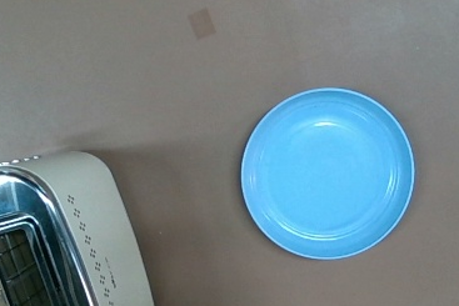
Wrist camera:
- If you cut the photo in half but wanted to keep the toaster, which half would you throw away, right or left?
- right
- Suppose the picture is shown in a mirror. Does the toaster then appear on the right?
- yes
